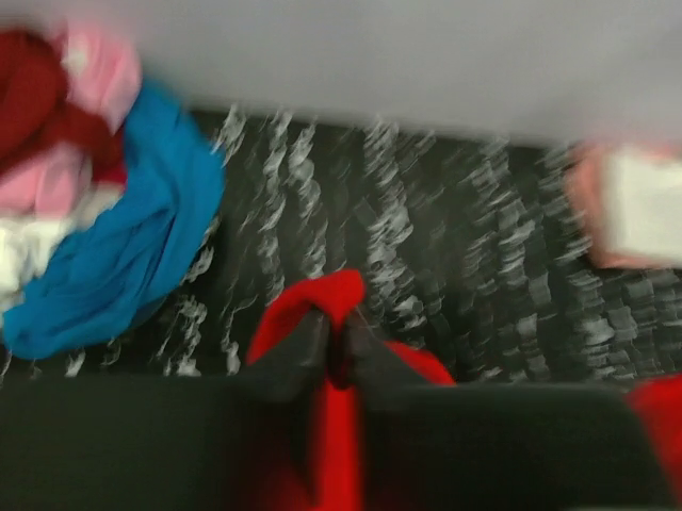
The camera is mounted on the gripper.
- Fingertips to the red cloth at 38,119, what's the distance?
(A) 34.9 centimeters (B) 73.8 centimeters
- A
